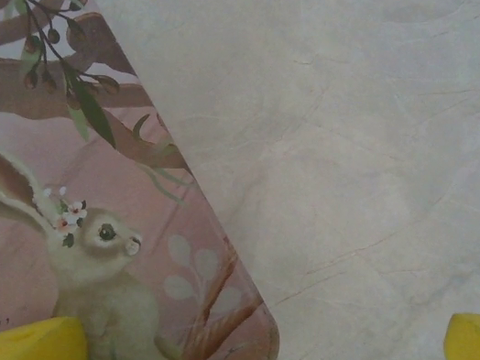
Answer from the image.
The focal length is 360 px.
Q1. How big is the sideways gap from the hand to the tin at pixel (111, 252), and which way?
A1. left: 4.1cm

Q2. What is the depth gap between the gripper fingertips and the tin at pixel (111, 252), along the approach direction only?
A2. 1.2cm

